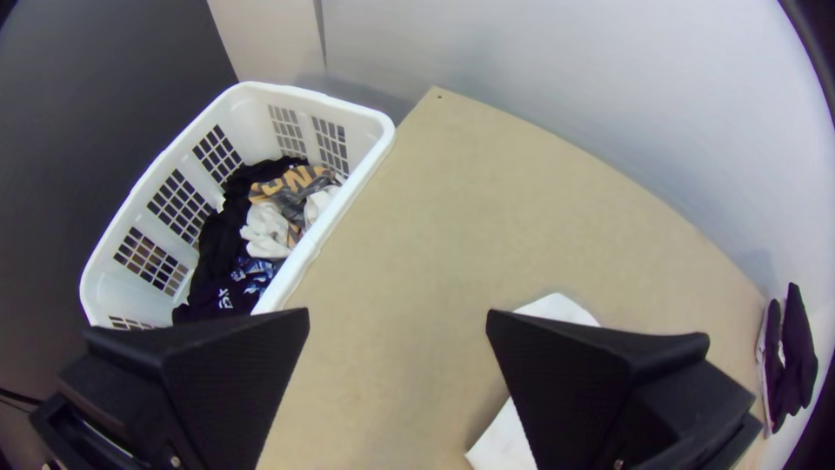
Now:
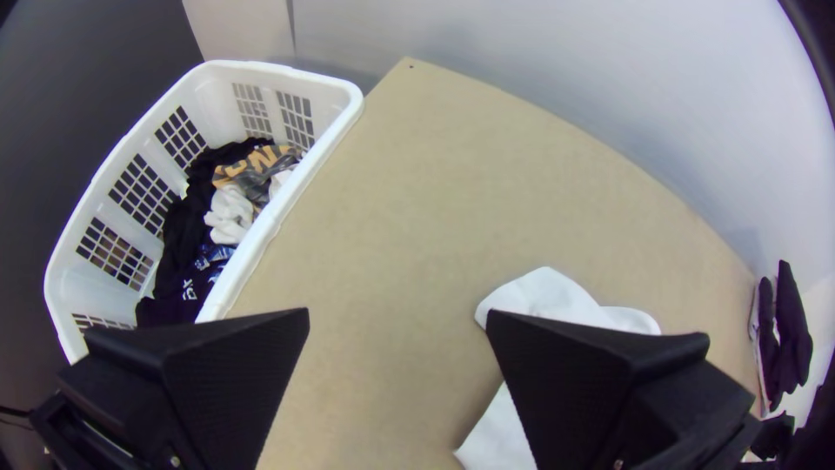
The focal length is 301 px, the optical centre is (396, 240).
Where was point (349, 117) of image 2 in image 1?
[382, 149]
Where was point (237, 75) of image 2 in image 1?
[272, 98]
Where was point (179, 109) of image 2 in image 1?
[216, 127]
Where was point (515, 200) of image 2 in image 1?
[532, 231]
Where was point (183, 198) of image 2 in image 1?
[219, 211]
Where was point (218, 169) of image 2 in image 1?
[255, 186]
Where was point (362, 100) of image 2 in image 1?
[394, 131]
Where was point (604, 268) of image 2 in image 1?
[612, 294]
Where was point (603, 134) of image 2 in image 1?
[621, 160]
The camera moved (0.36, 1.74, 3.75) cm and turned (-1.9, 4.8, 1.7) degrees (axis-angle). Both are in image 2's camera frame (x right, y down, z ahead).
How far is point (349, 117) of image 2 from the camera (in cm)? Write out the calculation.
Same point in image 1: (382, 149)
Lens distortion: too large to triangulate
Estimated depth ≈ 35.2 cm
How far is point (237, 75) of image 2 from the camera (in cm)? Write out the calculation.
Same point in image 1: (272, 98)
Lens distortion: too large to triangulate
Estimated depth ≈ 43.1 cm
